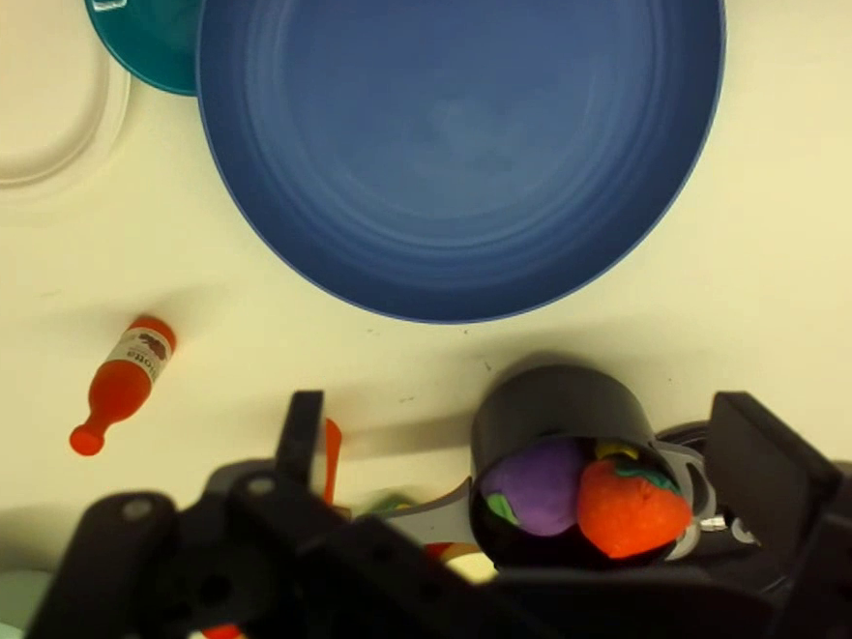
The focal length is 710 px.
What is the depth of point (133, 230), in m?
0.429
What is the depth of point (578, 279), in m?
0.386
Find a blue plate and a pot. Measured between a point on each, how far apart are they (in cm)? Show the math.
Blue plate: at (458, 150), depth ≈ 38.7 cm
Pot: at (561, 400), depth ≈ 39.3 cm
Difference across the image ≈ 14.9 cm
Depth difference = 39.3 − 38.7 = 0.6 cm
Distance = √(difference across the image² + depth difference²) = √(14.9² + 0.6²) = 14.9 cm
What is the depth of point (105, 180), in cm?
41.5
